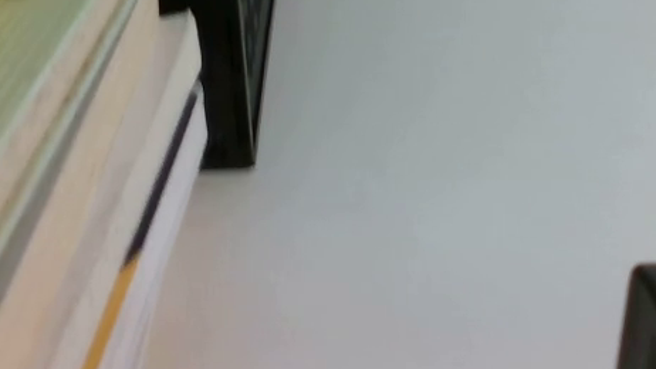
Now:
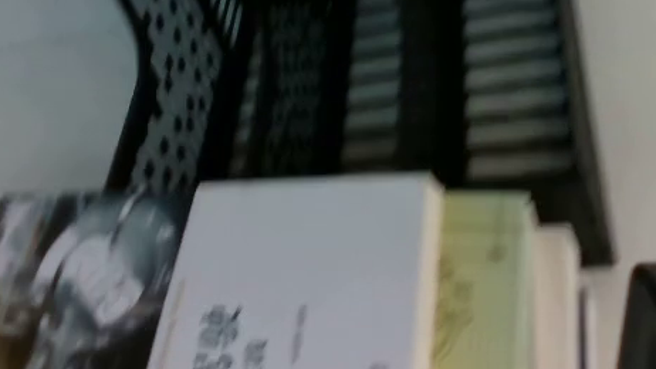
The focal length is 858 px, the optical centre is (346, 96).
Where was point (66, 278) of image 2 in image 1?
out of view
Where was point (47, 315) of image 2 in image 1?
out of view
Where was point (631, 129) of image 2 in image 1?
[299, 52]
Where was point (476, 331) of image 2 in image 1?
[28, 3]
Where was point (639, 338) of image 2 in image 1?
on the gripper
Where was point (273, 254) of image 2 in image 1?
out of view
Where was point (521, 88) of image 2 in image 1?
hidden
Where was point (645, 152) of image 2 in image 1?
[309, 70]
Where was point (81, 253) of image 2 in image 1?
out of view
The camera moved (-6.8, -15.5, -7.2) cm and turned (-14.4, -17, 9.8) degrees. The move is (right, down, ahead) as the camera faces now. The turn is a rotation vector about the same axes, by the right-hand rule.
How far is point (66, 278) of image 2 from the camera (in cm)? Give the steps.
In image 1: out of view, so can't triangulate
Depth ≈ 37.3 cm
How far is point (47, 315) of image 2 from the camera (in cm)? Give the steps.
In image 1: out of view, so can't triangulate
Depth ≈ 36.5 cm
